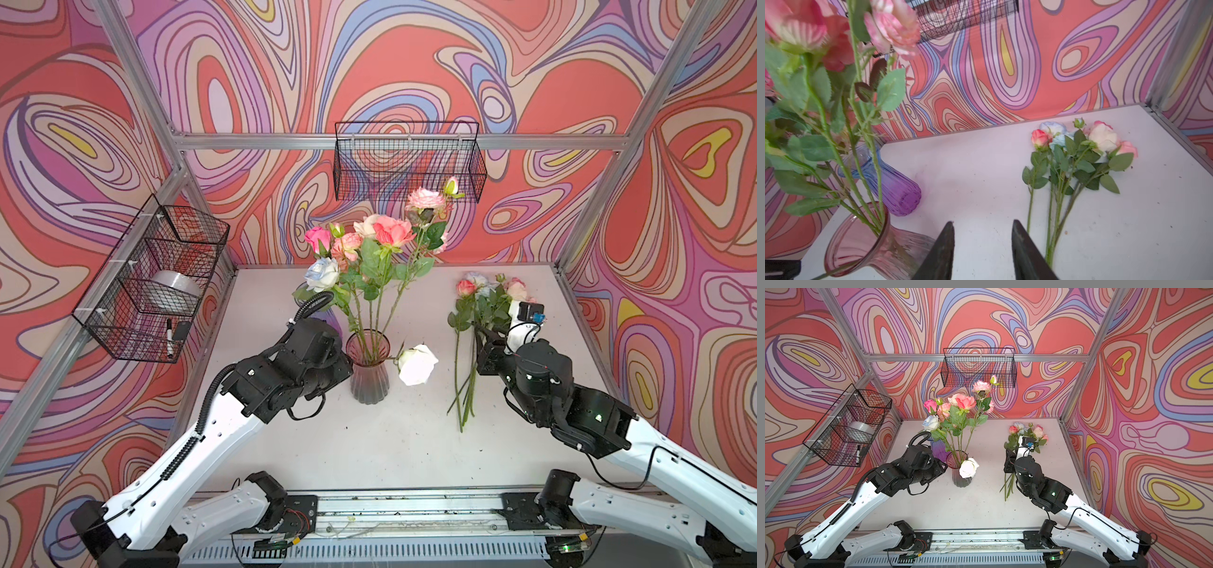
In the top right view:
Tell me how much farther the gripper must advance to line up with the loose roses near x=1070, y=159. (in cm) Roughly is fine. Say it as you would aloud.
Twenty-nine centimetres
